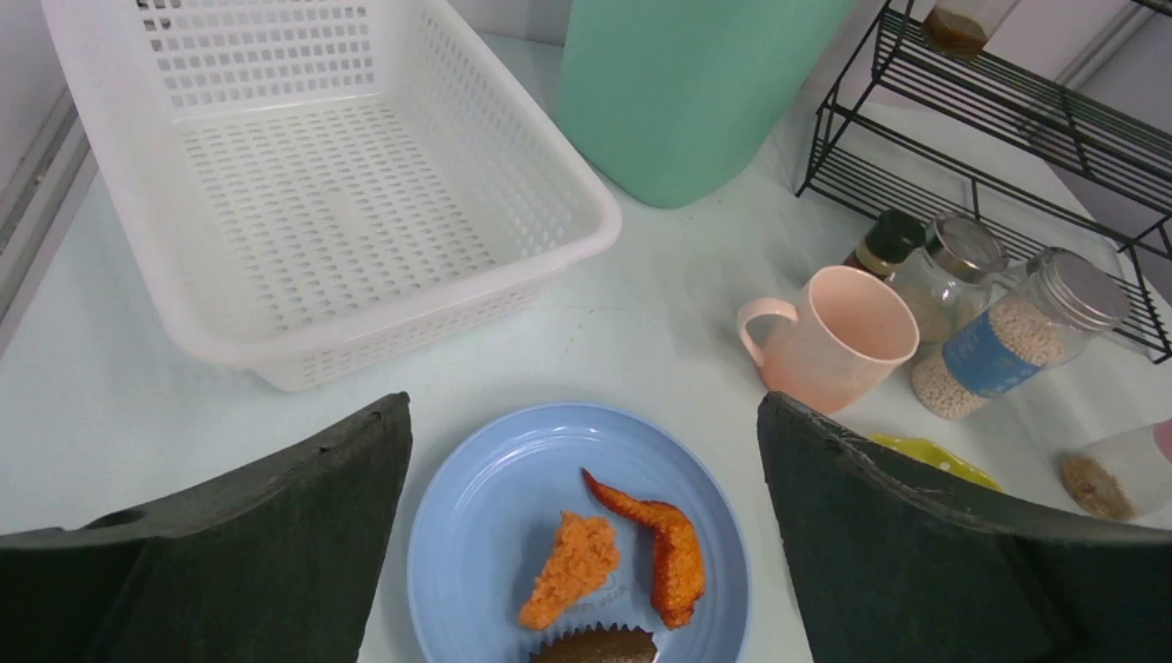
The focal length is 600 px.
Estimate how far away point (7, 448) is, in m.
0.316
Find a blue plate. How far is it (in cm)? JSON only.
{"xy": [502, 489], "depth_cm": 36.5}
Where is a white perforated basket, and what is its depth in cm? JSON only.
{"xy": [360, 199], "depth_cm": 47.6}
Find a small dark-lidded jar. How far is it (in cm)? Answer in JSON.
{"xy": [885, 247], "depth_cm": 47.8}
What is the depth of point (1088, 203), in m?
0.814
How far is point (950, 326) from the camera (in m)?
0.486
